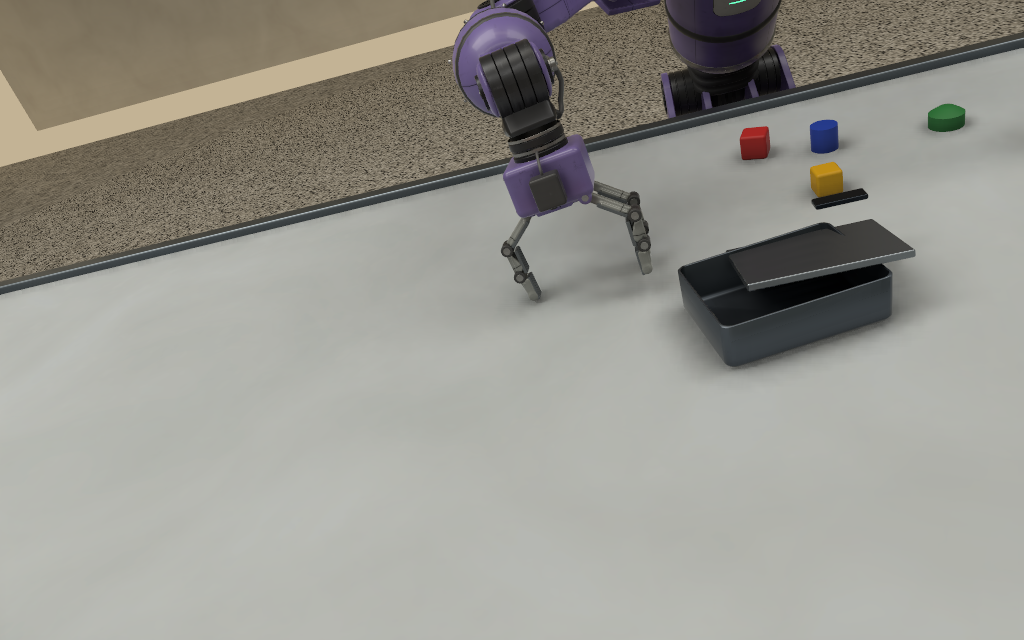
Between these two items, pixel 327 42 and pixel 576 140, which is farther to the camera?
pixel 327 42

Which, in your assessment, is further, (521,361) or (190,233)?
(190,233)

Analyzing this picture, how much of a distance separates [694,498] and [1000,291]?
37.8 cm

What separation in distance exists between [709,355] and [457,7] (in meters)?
6.693

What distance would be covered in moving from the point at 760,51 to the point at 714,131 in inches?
19.62

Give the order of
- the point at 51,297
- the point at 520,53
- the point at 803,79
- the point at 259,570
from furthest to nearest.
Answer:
1. the point at 803,79
2. the point at 51,297
3. the point at 520,53
4. the point at 259,570

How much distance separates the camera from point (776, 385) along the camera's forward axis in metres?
0.726

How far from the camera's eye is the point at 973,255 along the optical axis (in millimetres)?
811

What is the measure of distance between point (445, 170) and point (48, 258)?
226.5 cm

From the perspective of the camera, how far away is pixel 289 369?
3.194ft

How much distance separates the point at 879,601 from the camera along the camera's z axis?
527 millimetres

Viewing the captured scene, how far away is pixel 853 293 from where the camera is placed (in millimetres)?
736

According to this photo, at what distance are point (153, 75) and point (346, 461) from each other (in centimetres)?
750.4

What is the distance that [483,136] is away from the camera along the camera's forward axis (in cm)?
410.6

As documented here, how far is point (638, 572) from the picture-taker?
596 millimetres

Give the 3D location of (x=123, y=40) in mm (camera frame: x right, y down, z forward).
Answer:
(-3456, -2486, 7041)

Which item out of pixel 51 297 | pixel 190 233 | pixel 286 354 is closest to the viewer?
pixel 286 354

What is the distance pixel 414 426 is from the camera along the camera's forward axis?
2.672 feet

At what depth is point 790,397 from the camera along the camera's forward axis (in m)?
0.708

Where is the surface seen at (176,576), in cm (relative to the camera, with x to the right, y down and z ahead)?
(-30.6, 23.4, 72.1)

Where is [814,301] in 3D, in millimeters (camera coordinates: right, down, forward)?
(280, -17, 734)

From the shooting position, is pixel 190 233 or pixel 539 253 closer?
pixel 539 253

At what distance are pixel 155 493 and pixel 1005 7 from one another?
4277 mm
